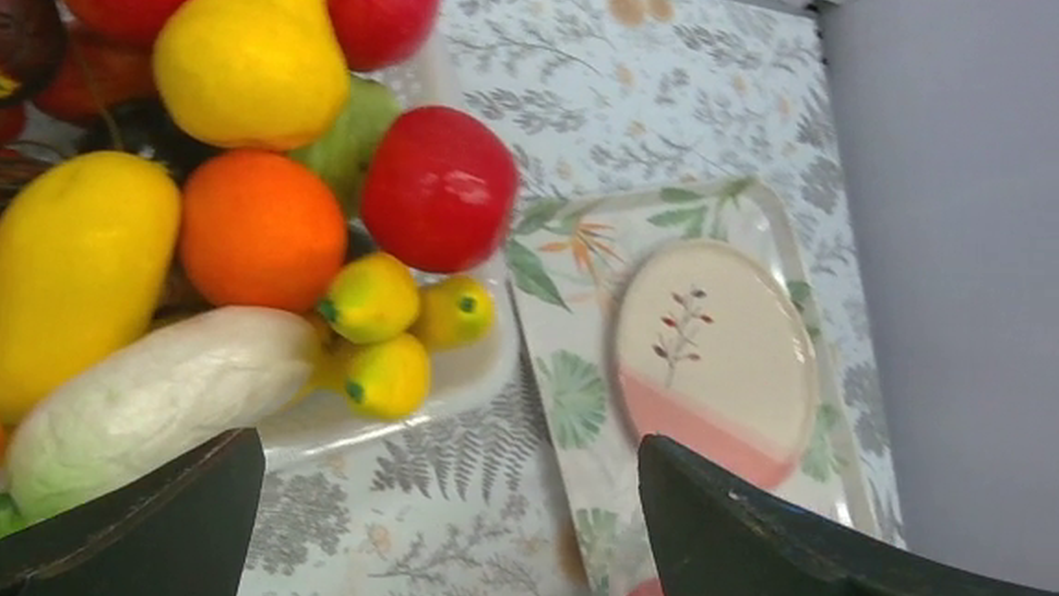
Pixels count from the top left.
> Am I right that the orange at pixel 261,244 is wider than 0.1 m? Reply YES or NO.
NO.
> Between the white radish at pixel 213,373 and the leaf-patterned tray at pixel 572,253, which is further from where the shot was taken?
leaf-patterned tray
> What's the as-the-crow-flies distance from the orange at pixel 261,244 to the white radish at pixel 213,373? I need it in m. Number only.
0.060
> Tell me the distance from the camera to the orange at pixel 261,244. I need it in m. Number only.
0.299
> In three-dimensional space, how far apart are the yellow fruit at pixel 249,65 and the leaf-patterned tray at pixel 572,253? I need it in m. Number only.
0.317
